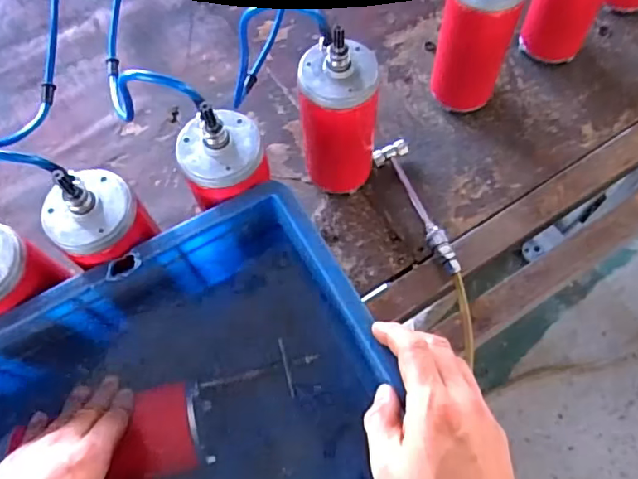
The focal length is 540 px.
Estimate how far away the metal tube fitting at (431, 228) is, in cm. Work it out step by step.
Opposite edges: (393, 141), (451, 275)
Physical size ≈ 16.3 cm
Size in pixels = sqrt((451 - 393)^2 + (275 - 141)^2) = 146 px
Depth = focal length * physical size / size in pixels = 540 * 16.3 / 146 = 60.3 cm
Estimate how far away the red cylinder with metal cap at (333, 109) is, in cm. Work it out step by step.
Opposite edges: (338, 25), (338, 194)
Physical size ≈ 17.3 cm
Size in pixels = 194 - 25 = 169 px
Depth = focal length * physical size / size in pixels = 540 * 17.3 / 169 = 55.3 cm
